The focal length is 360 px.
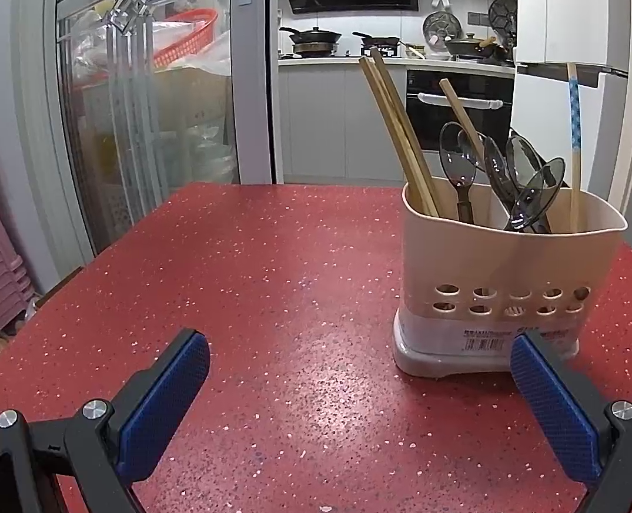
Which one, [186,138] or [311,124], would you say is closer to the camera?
[186,138]

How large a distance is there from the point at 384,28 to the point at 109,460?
249.2 centimetres

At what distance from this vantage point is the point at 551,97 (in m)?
0.746

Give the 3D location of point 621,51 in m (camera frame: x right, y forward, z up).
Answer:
(0.533, 0.393, 0.359)

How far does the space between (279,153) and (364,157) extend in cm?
142.7

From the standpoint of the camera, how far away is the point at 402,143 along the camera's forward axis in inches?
9.30

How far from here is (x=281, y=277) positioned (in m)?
0.387

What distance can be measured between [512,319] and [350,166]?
1948 mm

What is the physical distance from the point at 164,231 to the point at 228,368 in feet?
0.982

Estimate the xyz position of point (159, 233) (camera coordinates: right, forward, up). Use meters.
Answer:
(-0.230, 0.495, 0.030)

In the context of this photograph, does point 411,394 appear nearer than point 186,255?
Yes

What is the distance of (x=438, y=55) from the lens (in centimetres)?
191.0

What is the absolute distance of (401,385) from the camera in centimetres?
25.2

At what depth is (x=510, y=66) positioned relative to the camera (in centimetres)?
155.6

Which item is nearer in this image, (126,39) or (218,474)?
(218,474)

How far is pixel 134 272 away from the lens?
0.408 meters

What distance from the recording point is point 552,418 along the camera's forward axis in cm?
7.3

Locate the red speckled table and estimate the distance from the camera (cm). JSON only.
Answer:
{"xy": [268, 297], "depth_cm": 35.7}
